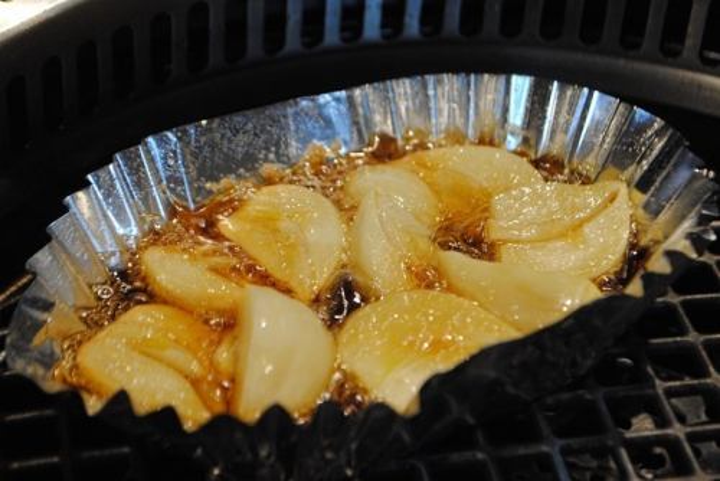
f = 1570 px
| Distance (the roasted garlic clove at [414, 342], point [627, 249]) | 1.8 in. |
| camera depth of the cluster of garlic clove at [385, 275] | 9.7 in. |
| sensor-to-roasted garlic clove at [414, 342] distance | 9.1 in. |
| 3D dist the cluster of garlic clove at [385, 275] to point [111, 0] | 2.7 in. |
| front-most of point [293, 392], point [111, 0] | Point [293, 392]. |
